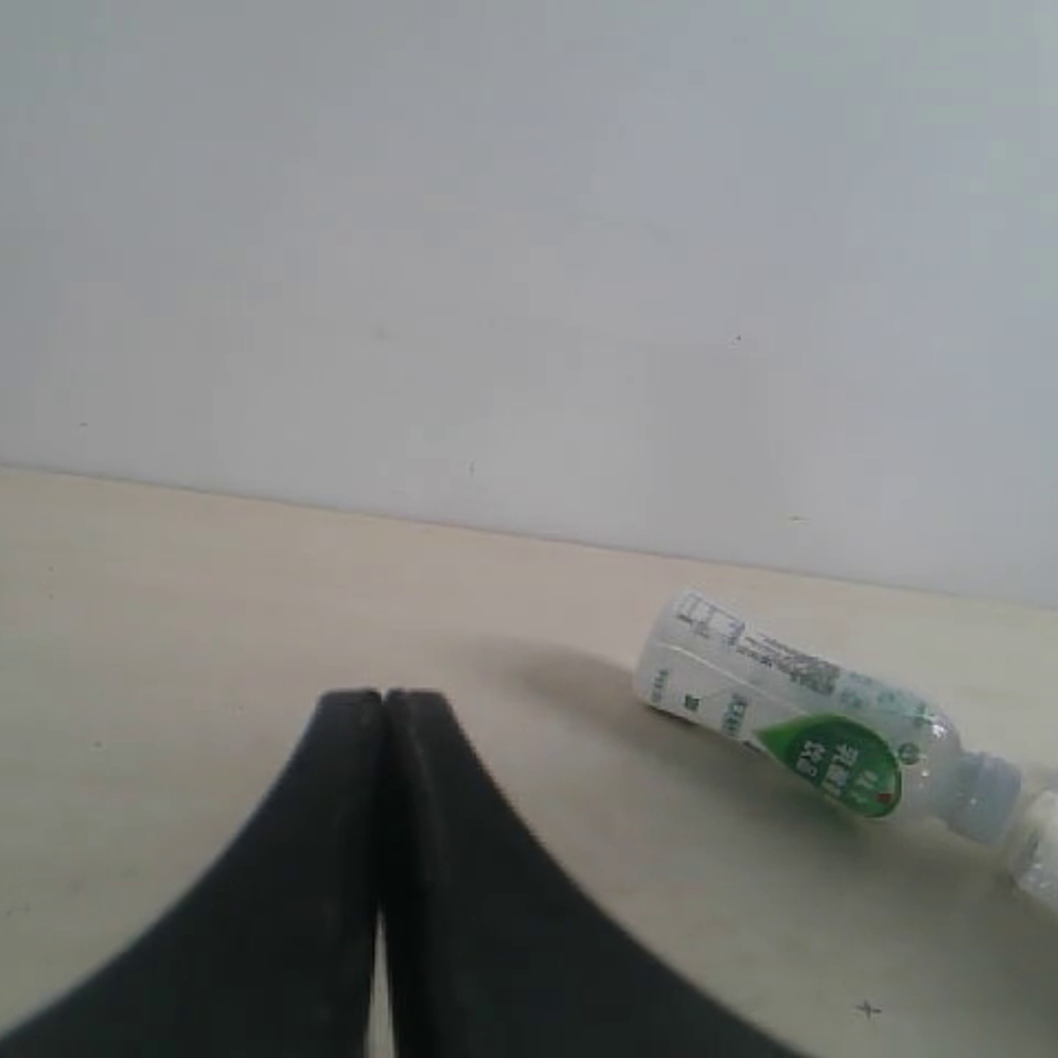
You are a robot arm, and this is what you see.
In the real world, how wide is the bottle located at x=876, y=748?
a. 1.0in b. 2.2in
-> b.
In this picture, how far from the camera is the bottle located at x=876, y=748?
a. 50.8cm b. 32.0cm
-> a.
